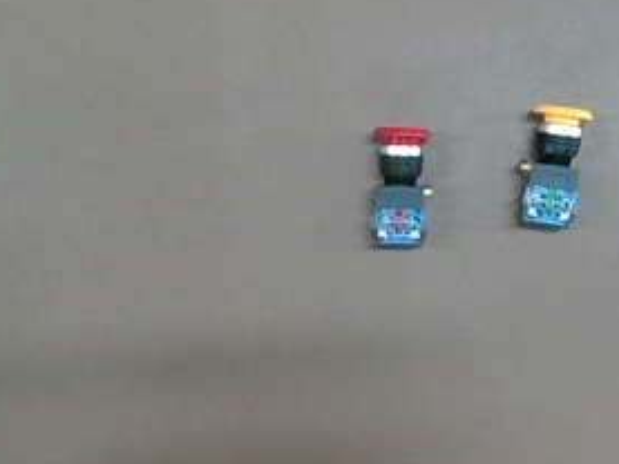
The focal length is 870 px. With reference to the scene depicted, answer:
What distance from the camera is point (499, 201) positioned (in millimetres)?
588

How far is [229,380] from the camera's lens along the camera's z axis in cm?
61.7

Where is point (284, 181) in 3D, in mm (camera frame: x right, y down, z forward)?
(-15, -33, 607)

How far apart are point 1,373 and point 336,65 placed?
323mm

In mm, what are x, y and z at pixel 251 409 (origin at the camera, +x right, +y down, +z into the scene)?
(-41, 127, 616)

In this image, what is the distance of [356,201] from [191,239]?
0.118 metres

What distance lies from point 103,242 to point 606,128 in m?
0.354

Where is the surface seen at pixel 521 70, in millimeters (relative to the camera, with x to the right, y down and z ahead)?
(142, -107, 583)

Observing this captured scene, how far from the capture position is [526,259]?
58.6 cm

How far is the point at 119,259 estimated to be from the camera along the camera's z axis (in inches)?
24.61

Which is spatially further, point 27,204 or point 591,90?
point 27,204

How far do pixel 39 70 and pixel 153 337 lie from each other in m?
0.197

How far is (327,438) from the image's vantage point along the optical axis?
609 mm

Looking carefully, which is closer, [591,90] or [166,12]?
[591,90]

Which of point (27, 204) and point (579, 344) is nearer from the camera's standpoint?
point (579, 344)

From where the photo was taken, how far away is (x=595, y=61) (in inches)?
22.69

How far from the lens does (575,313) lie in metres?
0.583

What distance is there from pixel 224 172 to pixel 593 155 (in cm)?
25.1

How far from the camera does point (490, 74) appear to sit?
0.586 metres

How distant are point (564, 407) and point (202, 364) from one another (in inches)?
10.16

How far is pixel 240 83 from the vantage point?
1.999ft
